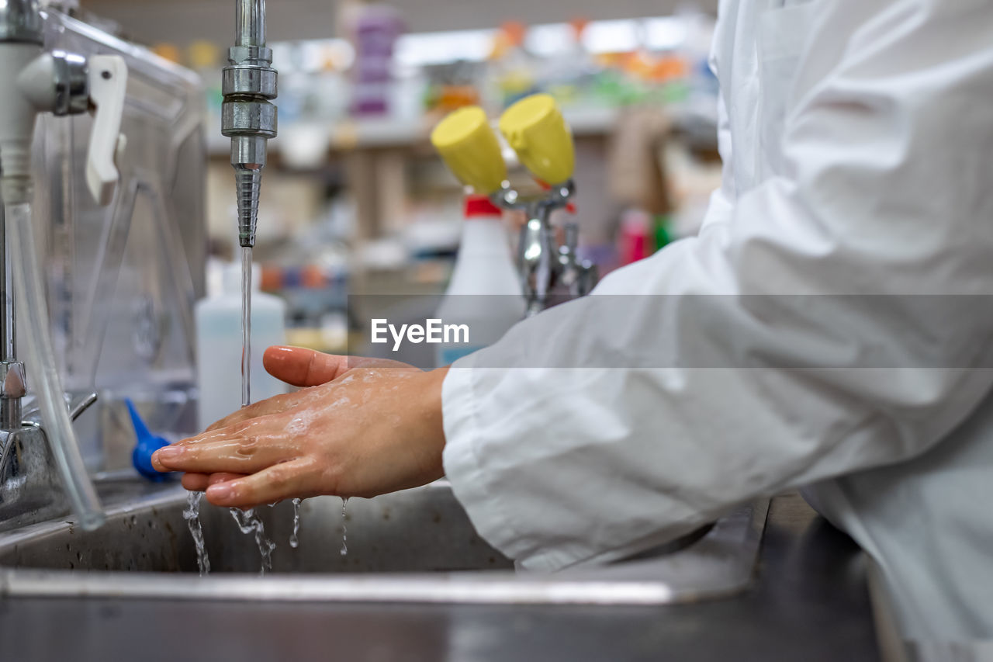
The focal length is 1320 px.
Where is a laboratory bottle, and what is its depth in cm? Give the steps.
Pixel: (481, 283)
Endpoints: (471, 353), (490, 202)
Apparent span = √((490 − 471)² + (353 − 202)²) = 152 px
Physical span ≈ 12.8 cm
Distance = focal length × physical span / apparent span = 1320 × 12.8 / 152 = 111.2 cm
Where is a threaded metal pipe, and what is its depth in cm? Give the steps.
Pixel: (247, 204)
Endpoints: (247, 169), (247, 247)
Apparent span = 247 − 169 = 78 px
Physical span ≈ 4.7 cm
Distance = focal length × physical span / apparent span = 1320 × 4.7 / 78 = 79.5 cm
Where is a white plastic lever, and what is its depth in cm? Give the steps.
Pixel: (106, 126)
Endpoints: (100, 202), (110, 56)
Apparent span = √((110 − 100)² + (202 − 56)²) = 146 px
Physical span ≈ 9.7 cm
Distance = focal length × physical span / apparent span = 1320 × 9.7 / 146 = 87.7 cm
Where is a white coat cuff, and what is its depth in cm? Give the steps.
Pixel: (468, 459)
Endpoints: (453, 364), (506, 555)
Apparent span = √((506 − 453)² + (555 − 364)²) = 198 px
Physical span ≈ 10.9 cm
Distance = focal length × physical span / apparent span = 1320 × 10.9 / 198 = 72.7 cm
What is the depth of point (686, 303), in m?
0.71
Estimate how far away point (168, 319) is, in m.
1.21
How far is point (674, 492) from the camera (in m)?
0.71
